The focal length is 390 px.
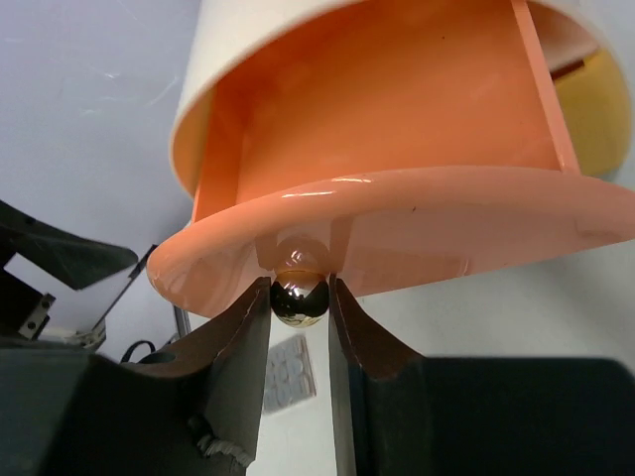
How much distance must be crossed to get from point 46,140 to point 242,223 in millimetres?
550

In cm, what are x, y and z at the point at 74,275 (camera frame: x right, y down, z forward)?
(-18.9, 2.4, 29.9)

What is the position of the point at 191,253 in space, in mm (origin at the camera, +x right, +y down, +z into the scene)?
(-42, 3, 131)

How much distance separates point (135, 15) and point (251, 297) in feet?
1.61

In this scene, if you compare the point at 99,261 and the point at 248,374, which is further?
the point at 99,261

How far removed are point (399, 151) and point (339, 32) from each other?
0.279 ft

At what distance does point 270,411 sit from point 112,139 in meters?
0.43

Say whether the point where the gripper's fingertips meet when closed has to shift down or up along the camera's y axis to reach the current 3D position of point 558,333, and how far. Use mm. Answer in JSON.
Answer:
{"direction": "down", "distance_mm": 45}

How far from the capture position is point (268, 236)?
119 mm

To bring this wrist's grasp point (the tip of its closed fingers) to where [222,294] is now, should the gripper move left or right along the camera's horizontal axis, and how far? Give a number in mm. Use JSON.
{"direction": "left", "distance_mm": 36}

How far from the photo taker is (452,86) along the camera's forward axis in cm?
15.6

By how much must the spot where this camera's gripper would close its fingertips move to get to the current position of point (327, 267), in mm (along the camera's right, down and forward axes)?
(10, -8, -6)

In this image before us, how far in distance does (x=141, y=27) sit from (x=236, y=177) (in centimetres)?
36.3

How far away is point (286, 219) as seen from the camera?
0.11 metres

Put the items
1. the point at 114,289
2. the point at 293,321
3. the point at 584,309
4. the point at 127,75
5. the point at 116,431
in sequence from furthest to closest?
1. the point at 114,289
2. the point at 127,75
3. the point at 584,309
4. the point at 293,321
5. the point at 116,431

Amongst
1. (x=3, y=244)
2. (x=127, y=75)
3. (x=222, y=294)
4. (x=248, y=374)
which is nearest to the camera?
(x=248, y=374)

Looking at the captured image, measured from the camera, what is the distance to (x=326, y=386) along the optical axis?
38.0 centimetres

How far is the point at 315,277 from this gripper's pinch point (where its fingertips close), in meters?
0.008

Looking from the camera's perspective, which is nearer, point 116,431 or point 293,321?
point 116,431

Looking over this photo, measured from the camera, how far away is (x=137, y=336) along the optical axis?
0.67m

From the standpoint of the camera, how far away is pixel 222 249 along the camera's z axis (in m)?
0.13

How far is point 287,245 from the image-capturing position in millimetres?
126

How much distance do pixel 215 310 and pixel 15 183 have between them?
0.53m

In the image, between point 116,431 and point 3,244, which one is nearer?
point 116,431

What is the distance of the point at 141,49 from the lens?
0.49 metres

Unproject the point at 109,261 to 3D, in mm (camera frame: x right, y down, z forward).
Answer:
(-156, 13, 289)

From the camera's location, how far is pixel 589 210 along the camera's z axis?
0.333ft
